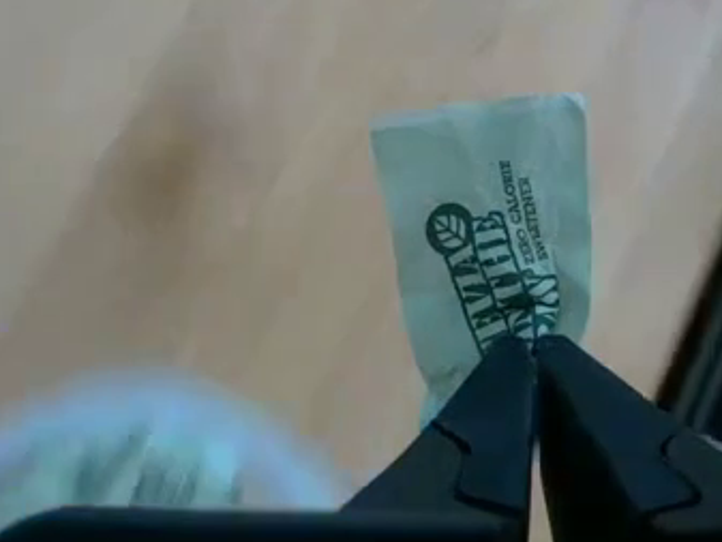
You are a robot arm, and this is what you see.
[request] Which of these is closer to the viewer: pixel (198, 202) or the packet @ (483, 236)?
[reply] the packet @ (483, 236)
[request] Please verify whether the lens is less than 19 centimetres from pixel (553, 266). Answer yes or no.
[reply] yes
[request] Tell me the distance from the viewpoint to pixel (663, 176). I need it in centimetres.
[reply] around 28.6 centimetres
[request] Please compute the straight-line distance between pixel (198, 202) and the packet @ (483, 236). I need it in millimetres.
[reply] around 137 millimetres
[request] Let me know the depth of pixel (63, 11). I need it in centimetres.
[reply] around 20.8 centimetres
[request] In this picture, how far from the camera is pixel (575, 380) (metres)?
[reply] around 0.085 metres
